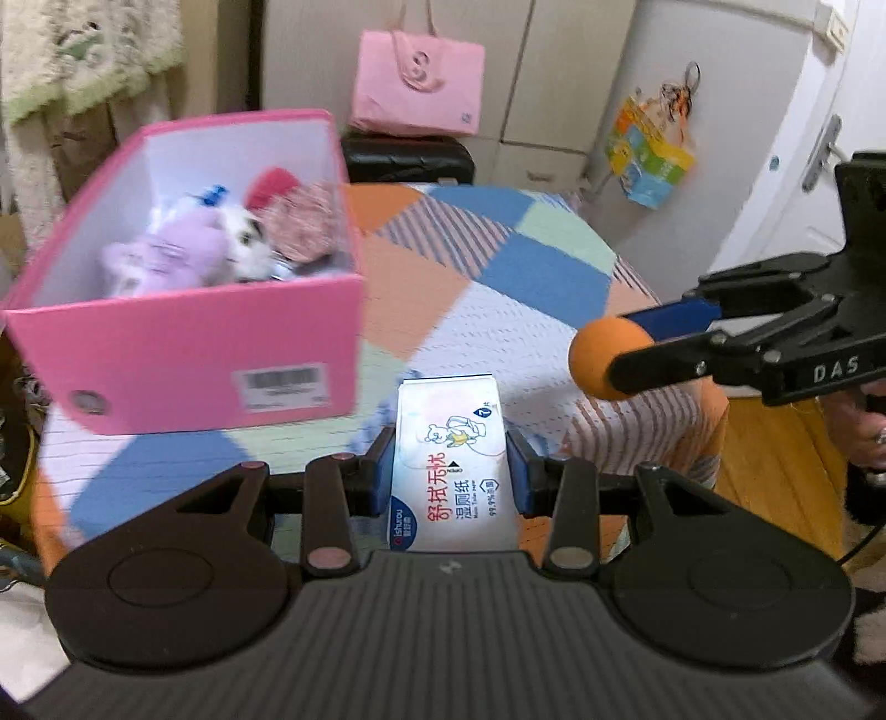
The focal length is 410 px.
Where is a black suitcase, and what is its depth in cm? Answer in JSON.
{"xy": [410, 160], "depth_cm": 90.8}
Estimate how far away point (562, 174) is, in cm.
129.3
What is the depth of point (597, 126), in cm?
117.2
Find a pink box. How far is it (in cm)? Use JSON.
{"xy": [183, 355], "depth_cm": 17.2}
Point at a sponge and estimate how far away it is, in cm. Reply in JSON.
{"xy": [607, 357], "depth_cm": 18.5}
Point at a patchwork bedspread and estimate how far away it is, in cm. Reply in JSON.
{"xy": [531, 309], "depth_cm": 35.9}
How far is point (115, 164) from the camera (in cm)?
24.0
